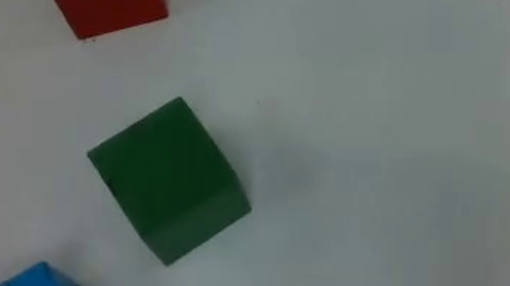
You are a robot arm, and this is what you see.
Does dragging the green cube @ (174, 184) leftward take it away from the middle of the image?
yes

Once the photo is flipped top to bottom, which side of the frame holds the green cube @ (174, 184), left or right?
left

